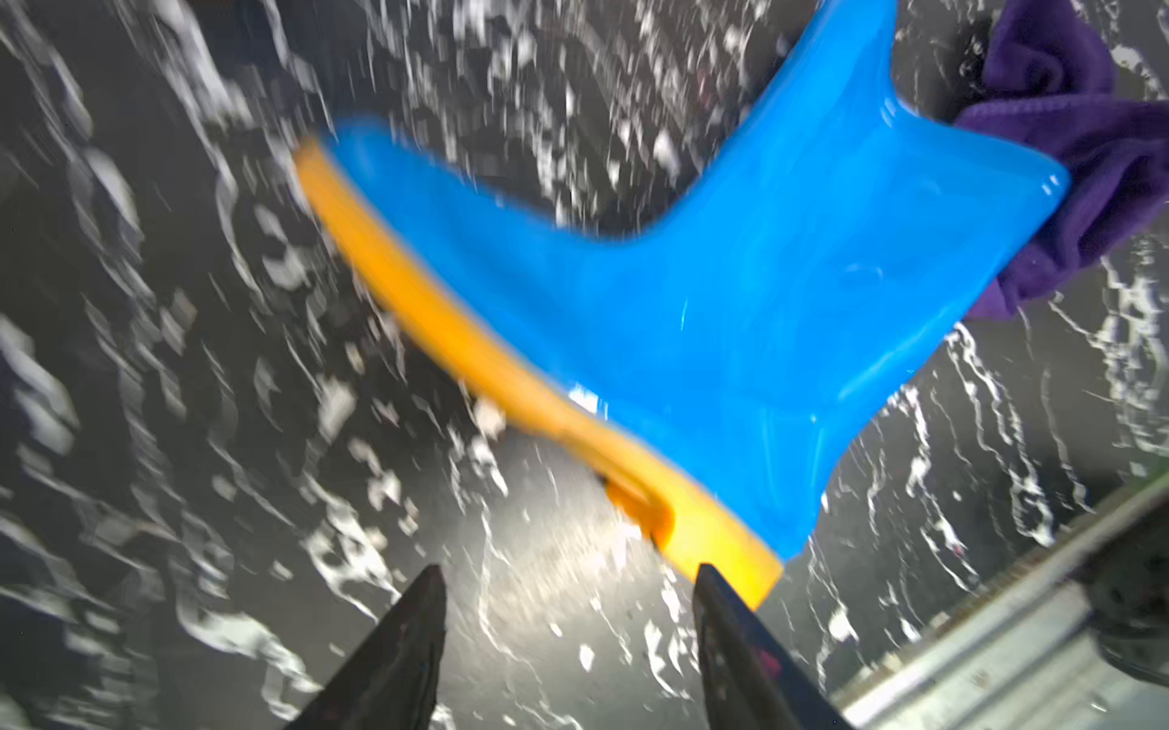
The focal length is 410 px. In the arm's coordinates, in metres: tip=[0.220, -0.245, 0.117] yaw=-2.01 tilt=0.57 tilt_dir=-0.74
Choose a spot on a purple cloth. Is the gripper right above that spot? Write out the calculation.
Purple cloth: pixel (1053, 107)
Where the gripper would land: (531, 486)
Offset right in the picture ≈ 0.264 m
Offset up in the picture ≈ 0.176 m
Picture right, in the arm's axes = (cos(yaw), sin(yaw)) = (cos(-2.01), sin(-2.01)) = (-0.425, -0.905)
Picture up, in the arm's axes = (-sin(yaw), cos(yaw)) = (0.905, -0.425)
Move = offset right · picture right + offset up · picture up = 0.264 · (-0.425, -0.905) + 0.176 · (0.905, -0.425) = (0.047, -0.314) m
Goal = tip + move = (0.220, -0.245) + (0.047, -0.314) = (0.267, -0.559) m
Length of the move = √(0.047² + (-0.314)²) = 0.317 m
Lined up (within 0.02 m)? 0.317 ≥ 0.02, so no
